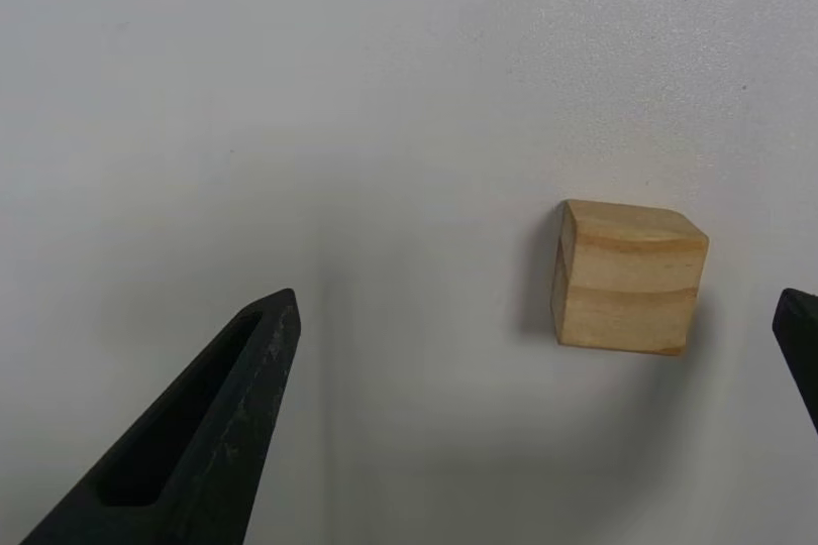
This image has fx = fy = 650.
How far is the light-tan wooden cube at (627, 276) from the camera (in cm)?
13.4
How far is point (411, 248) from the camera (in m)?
0.146
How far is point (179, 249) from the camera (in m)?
0.147
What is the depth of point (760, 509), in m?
0.173
